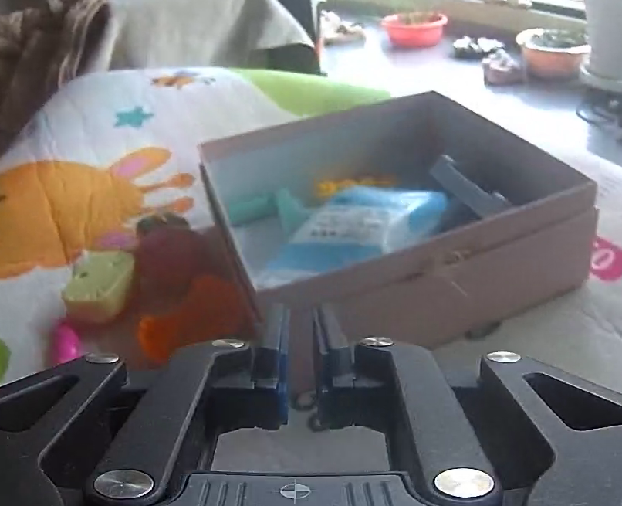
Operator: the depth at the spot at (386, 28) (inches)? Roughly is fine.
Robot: approx. 107 in
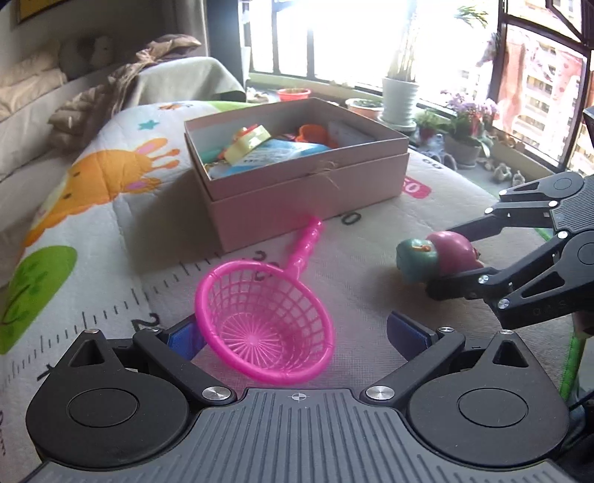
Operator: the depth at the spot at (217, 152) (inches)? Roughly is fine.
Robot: approx. 14 in
